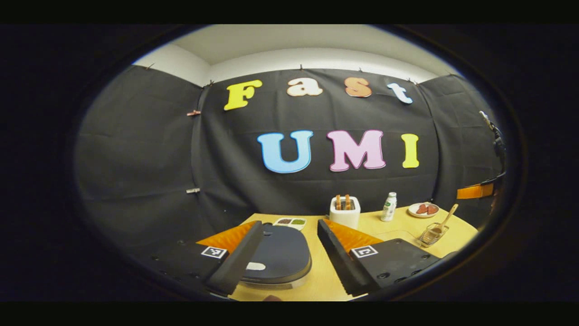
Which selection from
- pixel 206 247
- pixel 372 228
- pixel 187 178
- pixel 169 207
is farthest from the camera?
pixel 187 178

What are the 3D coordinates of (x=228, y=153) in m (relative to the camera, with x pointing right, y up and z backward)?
(-0.406, 0.094, -0.911)

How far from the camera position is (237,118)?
911 millimetres

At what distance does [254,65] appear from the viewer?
921 mm

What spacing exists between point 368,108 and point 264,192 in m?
0.921

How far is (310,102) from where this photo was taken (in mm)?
844

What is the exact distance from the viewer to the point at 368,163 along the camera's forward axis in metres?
0.788

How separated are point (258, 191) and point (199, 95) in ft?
3.439

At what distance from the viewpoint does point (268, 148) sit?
896mm

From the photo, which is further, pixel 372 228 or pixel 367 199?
pixel 367 199

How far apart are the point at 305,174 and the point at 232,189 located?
512 mm

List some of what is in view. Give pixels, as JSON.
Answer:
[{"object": "wire chopstick holder", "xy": [432, 233]}, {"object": "pale wooden tabletop", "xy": [326, 280]}, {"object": "white oval button", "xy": [255, 266]}]

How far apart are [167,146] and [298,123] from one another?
0.901 meters

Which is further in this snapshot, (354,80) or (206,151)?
(206,151)

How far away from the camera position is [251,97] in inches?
35.62

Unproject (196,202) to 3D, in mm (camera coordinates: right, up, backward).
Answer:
(-719, -322, -920)

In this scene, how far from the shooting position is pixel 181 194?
0.799 m

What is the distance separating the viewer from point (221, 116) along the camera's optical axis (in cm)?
93.3
